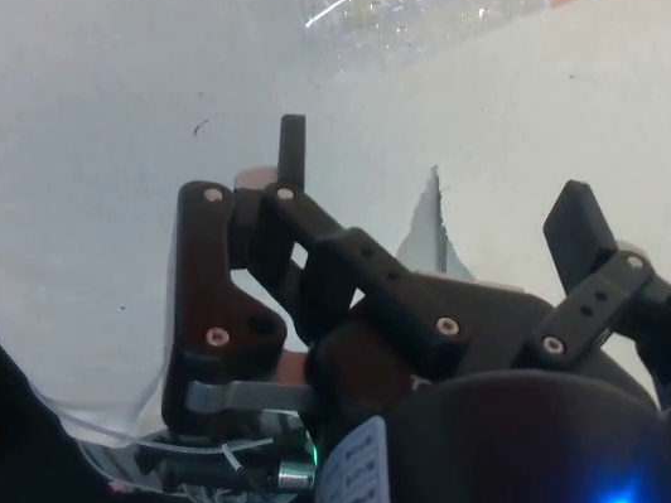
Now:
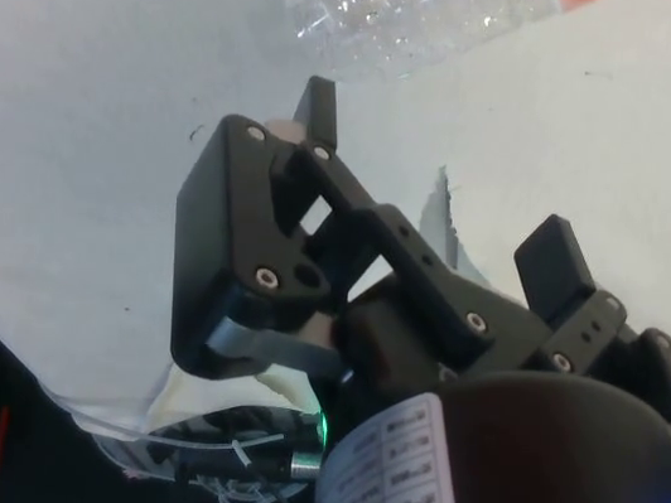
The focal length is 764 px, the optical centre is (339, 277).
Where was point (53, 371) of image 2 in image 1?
[46, 372]
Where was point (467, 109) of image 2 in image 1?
[458, 109]
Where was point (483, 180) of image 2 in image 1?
[473, 181]
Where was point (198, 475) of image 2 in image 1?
[185, 486]
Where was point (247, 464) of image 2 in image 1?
[238, 468]
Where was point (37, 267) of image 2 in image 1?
[37, 262]
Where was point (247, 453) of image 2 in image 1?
[237, 457]
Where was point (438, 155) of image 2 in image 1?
[432, 150]
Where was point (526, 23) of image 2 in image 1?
[517, 16]
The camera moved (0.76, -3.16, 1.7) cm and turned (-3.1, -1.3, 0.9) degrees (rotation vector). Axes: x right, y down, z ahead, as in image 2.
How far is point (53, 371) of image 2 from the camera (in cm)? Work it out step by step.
Same point in image 1: (46, 372)
Lens distortion: small
Corrected for the turn = (46, 372) rotated by (3.1, 1.3, -0.9) degrees = (68, 334)
Parallax in y = 334 - 371 = -37 px
Pixels from centre = 334 - 277 = 57 px
Depth = (focal length * move down - pixels from centre * move ahead) / parallax = (764 * (-3.16) - 57 * 1.7) / (-37) = (-2414.24 - 96.9) / (-37) = -2511.14 / (-37) = 67.9 cm
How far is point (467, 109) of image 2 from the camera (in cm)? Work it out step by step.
Same point in image 1: (458, 109)
Lens distortion: small
Corrected for the turn = (458, 109) rotated by (3.1, 1.3, -0.9) degrees = (475, 62)
Parallax in y = 62 - 109 = -47 px
Pixels from centre = 62 - 277 = -215 px
Depth = (focal length * move down - pixels from centre * move ahead) / parallax = (764 * (-3.16) - (-215) * 1.7) / (-47) = (-2414.24 - (-365.5)) / (-47) = -2048.74 / (-47) = 43.6 cm
